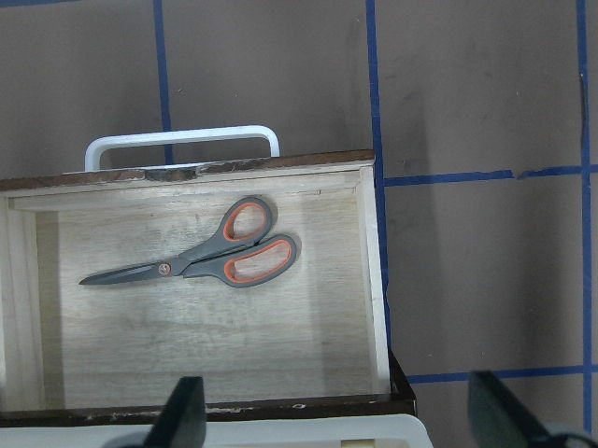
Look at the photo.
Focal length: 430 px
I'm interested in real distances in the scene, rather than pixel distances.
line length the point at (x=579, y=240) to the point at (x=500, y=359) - 16.6 centimetres
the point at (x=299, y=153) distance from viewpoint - 49.8 centimetres
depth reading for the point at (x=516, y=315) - 50.8 centimetres
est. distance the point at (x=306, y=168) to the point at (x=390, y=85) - 21.4 centimetres
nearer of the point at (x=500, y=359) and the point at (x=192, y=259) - the point at (x=192, y=259)
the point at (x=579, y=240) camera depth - 49.9 centimetres
